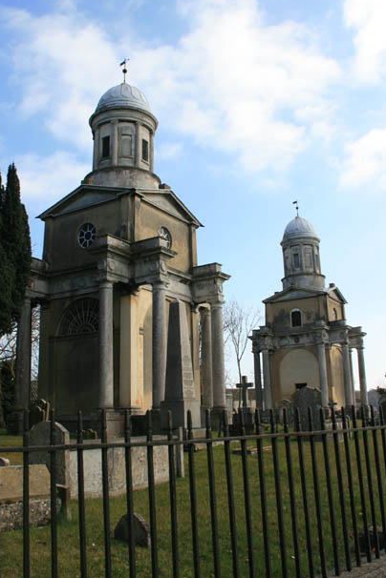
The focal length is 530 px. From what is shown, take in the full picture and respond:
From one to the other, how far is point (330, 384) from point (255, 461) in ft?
88.6

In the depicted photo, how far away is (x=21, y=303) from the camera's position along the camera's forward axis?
16.5m

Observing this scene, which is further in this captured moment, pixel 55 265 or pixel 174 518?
pixel 55 265

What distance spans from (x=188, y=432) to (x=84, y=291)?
63.0 feet

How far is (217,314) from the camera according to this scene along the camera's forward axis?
23211mm

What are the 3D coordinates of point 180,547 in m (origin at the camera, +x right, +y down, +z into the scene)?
(-0.13, 2.59, 5.37)

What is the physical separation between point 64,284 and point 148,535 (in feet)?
59.1

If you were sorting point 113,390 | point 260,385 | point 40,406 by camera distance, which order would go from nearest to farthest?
point 40,406
point 113,390
point 260,385

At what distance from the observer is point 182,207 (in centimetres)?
2492

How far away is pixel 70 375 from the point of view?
2197 cm

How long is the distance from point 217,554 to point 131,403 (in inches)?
678

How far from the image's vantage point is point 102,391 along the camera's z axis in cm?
1886

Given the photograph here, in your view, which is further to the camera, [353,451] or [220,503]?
[353,451]

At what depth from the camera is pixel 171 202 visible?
80.8 feet

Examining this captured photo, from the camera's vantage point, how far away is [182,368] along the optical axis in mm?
12972

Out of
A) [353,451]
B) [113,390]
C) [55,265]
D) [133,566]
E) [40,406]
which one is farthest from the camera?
[55,265]

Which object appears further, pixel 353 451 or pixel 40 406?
pixel 40 406

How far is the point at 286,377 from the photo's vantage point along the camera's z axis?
38430 millimetres

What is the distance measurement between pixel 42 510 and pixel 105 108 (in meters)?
22.7

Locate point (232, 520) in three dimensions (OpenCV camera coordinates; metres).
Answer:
(0.25, 1.48, 3.41)

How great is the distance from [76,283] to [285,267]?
80.4 feet

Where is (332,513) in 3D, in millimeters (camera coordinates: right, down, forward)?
(948, 1533, 3637)

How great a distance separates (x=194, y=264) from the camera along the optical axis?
81.0 feet
